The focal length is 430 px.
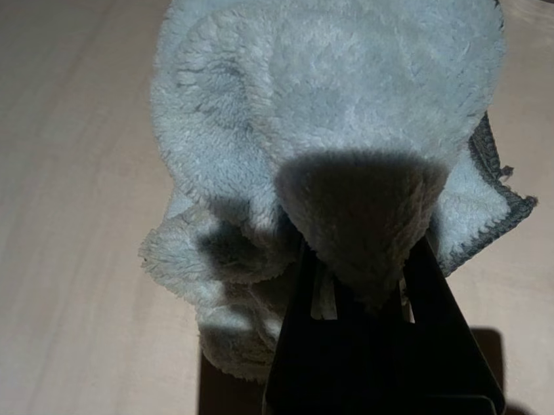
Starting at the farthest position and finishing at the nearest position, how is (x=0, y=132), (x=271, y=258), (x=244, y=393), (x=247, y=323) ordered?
1. (x=0, y=132)
2. (x=244, y=393)
3. (x=247, y=323)
4. (x=271, y=258)

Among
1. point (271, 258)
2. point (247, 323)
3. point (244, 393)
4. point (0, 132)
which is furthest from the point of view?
point (0, 132)

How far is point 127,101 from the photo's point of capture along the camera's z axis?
192 millimetres

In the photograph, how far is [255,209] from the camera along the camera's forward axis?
107 millimetres

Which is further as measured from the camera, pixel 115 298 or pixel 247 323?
pixel 115 298

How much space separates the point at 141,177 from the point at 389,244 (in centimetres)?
12.6

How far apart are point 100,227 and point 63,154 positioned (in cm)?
3.7

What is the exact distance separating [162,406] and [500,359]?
128 mm

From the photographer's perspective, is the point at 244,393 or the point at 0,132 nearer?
the point at 244,393

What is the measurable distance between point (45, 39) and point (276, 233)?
16.4 centimetres

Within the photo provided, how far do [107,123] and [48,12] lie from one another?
65 mm

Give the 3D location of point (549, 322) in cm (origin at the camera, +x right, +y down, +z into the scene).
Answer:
(10.5, 4.4, 15.3)

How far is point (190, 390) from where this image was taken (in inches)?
6.43

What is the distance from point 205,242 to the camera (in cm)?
11.4

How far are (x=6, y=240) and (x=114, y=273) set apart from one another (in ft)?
0.158

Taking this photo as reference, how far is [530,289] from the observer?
0.156 m

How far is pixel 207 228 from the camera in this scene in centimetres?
11.4

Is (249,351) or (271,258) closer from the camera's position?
(271,258)

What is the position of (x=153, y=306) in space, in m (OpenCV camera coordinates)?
(-0.047, 0.039, 0.172)

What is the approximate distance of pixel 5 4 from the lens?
21.0cm

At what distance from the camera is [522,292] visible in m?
0.156

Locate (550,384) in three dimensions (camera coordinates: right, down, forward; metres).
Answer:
(0.102, 0.067, 0.148)

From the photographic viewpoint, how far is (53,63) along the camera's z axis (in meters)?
0.200
